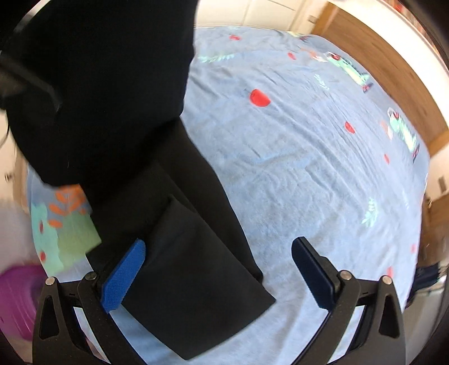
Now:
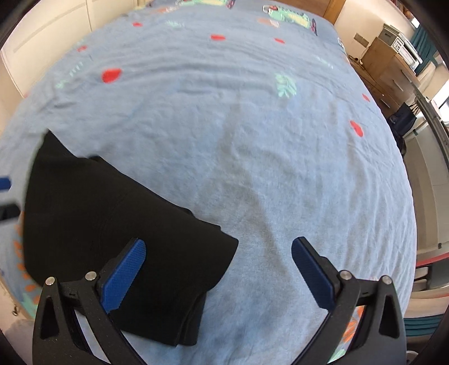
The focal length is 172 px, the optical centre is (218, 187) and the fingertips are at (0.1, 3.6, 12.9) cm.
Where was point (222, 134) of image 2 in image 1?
[315, 234]
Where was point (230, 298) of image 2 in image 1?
[238, 344]
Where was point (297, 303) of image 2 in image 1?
out of view
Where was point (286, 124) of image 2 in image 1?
[351, 249]
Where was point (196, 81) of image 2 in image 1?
[322, 170]
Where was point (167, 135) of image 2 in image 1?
[283, 207]
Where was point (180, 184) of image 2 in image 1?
[268, 252]
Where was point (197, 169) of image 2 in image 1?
[285, 249]
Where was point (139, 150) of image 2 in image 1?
[256, 202]
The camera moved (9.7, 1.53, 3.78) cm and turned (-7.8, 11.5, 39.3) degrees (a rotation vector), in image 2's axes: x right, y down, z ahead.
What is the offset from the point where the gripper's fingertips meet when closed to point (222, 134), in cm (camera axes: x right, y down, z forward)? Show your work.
In image 1: (315, 234)
Lens distortion: too large to triangulate
Depth by eye ≈ 21.3 cm
Right of the camera ≈ 0.4 cm
Down from the camera ≈ -6.8 cm
From the fingertips = (right, down, depth) - fingertips = (0.4, -6.8, 21.3) - (0.1, 3.6, 12.9) = (0.3, -10.4, 8.4) cm
If I closed now, would that point be between the fingertips? no
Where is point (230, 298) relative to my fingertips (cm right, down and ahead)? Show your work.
In image 1: (238, 344)
Lens distortion: too large to triangulate
Depth by eye ≈ 15.3 cm
Right of the camera ≈ 1.2 cm
Down from the camera ≈ 11.5 cm
From the fingertips = (right, down, depth) - fingertips = (1.2, 11.5, 15.3) - (0.1, 3.6, 12.9) = (1.1, 7.9, 2.4) cm
If I closed now, would that point be between the fingertips? no
